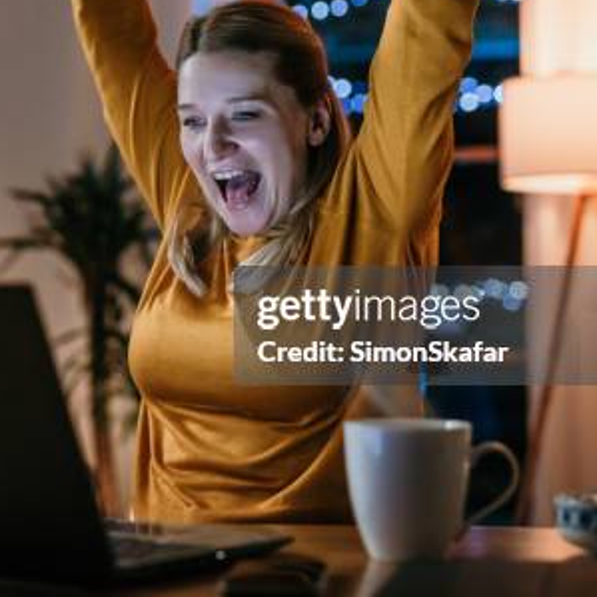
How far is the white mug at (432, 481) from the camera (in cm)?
108.5
